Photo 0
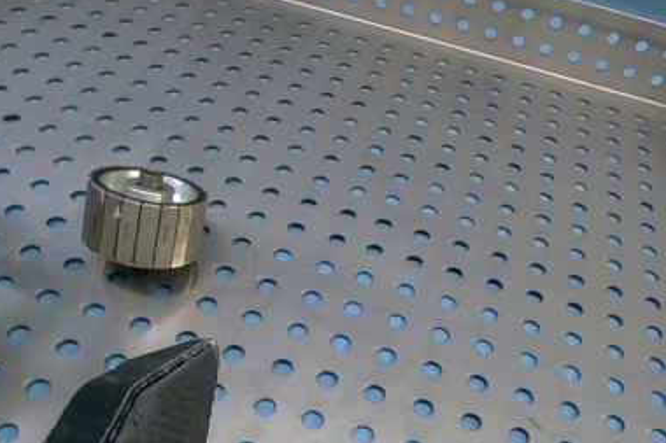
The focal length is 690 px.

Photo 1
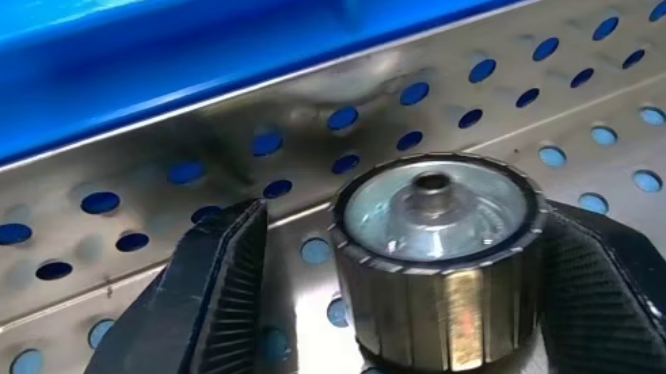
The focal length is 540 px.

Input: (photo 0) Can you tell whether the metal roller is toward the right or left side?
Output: Left
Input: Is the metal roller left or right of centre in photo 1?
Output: Right
